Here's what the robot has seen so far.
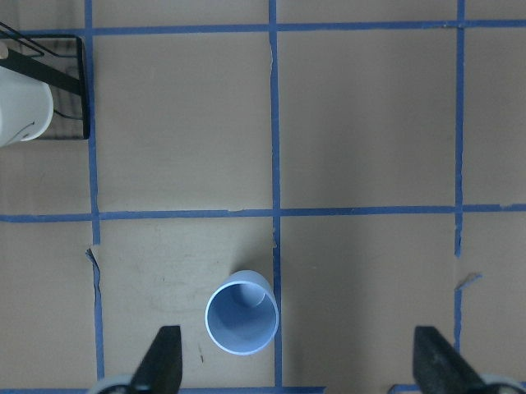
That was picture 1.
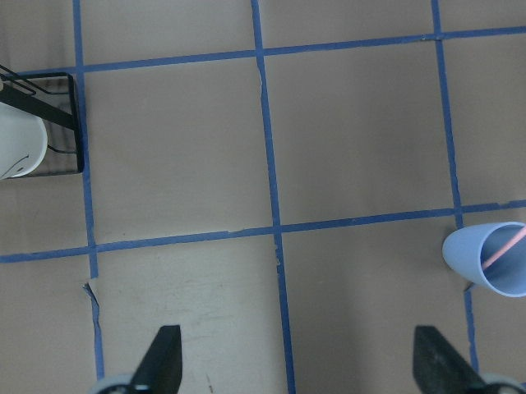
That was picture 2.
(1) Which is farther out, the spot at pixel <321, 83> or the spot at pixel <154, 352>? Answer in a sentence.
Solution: Comparing how far the spot at pixel <321, 83> and the spot at pixel <154, 352> are from the camera, the farther is the spot at pixel <321, 83>.
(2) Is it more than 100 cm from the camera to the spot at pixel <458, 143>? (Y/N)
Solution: N
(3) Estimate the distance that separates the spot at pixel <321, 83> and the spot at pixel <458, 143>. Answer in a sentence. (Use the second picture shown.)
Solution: The straight-line distance between the spot at pixel <321, 83> and the spot at pixel <458, 143> is 20.1 cm.
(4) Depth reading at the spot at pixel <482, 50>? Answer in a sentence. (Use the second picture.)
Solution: The estimated depth of the spot at pixel <482, 50> from the camera is 51.7 cm.
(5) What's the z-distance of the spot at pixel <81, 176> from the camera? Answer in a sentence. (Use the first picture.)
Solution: The spot at pixel <81, 176> has a depth from the camera of 51.5 cm.
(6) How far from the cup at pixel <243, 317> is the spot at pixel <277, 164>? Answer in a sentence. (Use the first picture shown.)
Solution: The distance from the spot at pixel <277, 164> to the cup at pixel <243, 317> is 20.5 cm.
